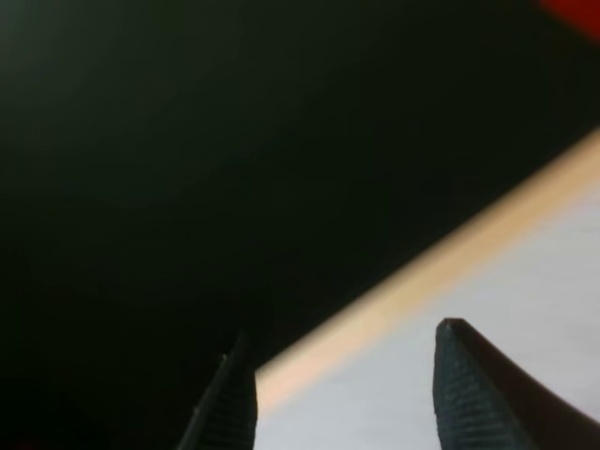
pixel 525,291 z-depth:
13.3 inches
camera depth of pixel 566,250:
13.0 inches
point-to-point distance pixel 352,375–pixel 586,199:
7.4 inches
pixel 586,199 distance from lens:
13.3 inches
